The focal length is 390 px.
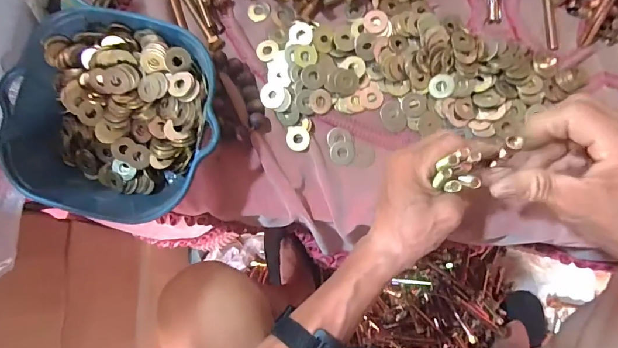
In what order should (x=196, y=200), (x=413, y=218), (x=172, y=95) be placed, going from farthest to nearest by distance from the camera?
(x=196, y=200), (x=172, y=95), (x=413, y=218)

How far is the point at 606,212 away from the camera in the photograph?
0.870 ft

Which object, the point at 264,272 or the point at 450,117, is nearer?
the point at 450,117

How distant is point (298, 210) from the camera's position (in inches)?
15.81

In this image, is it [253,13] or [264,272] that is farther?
[264,272]

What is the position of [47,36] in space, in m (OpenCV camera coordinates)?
(-0.249, -0.131, 0.363)

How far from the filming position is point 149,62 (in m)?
0.363

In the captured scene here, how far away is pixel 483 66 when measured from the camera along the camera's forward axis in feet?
1.346

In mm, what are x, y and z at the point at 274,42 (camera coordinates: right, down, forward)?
(-37, -140, 419)

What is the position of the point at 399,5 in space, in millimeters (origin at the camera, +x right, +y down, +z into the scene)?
(96, -180, 430)

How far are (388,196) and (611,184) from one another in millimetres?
149

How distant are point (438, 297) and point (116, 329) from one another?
531mm

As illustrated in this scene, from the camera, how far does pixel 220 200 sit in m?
0.415

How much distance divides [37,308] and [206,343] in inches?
9.09

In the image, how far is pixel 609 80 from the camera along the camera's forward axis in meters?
0.412

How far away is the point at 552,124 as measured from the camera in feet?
0.944

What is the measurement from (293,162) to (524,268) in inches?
26.39

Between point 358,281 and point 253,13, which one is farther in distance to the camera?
point 253,13

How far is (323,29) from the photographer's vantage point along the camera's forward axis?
0.411 metres

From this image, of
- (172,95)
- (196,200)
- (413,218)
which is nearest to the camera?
(413,218)

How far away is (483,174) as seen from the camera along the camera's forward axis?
0.342 metres

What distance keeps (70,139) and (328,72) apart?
0.888 ft

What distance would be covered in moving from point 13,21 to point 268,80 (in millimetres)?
271
